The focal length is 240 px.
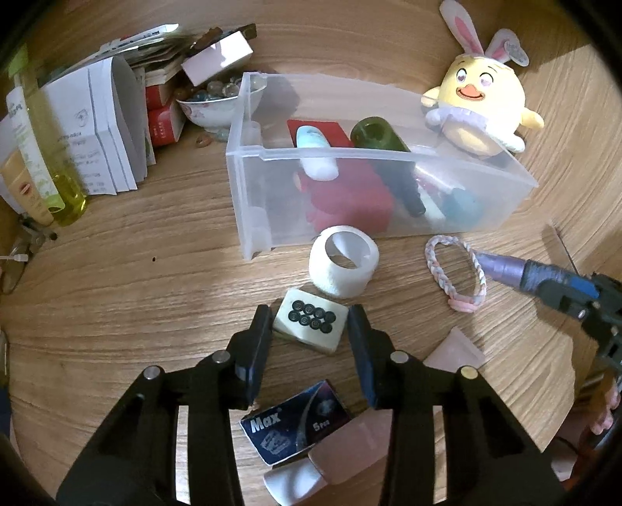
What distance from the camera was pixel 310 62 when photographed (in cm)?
26.0

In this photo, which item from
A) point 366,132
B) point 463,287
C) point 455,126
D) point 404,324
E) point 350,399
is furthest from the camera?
point 455,126

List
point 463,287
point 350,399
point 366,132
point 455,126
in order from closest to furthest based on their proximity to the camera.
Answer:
point 350,399
point 463,287
point 366,132
point 455,126

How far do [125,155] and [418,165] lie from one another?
221mm

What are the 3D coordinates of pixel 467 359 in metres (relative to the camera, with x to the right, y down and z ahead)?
(0.100, 0.069, 0.117)

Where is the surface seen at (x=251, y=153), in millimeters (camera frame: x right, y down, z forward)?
(-24, -40, 90)

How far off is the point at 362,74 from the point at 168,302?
38.5 centimetres

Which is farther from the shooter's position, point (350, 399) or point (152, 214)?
point (152, 214)

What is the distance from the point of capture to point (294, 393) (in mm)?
106

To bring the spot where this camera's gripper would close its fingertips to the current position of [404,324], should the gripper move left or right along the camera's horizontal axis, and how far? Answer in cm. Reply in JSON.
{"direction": "right", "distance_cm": 5.8}

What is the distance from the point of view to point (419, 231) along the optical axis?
0.566ft

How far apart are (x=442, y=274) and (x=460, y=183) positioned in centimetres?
6.5

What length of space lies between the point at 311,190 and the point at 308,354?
85 mm

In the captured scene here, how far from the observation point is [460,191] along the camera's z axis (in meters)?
0.137

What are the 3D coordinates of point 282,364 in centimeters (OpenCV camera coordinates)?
(-1.5, 5.9, 11.5)

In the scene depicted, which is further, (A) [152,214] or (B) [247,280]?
(A) [152,214]

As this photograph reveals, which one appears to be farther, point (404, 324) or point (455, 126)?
point (455, 126)

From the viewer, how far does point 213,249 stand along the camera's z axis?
0.499 ft

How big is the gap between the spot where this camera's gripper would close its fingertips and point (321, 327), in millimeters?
18

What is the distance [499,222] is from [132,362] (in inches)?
12.83

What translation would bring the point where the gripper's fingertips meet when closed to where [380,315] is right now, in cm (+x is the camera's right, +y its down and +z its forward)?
(4.3, 0.4, 0.7)

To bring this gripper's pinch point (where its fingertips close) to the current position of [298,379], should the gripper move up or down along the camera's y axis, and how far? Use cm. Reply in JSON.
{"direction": "down", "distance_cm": 3.1}

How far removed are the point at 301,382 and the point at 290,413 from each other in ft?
0.065

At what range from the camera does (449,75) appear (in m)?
0.259

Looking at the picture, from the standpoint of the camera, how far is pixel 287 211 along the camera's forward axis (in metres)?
0.125

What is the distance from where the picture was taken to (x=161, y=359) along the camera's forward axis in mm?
105

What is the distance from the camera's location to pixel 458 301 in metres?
0.132
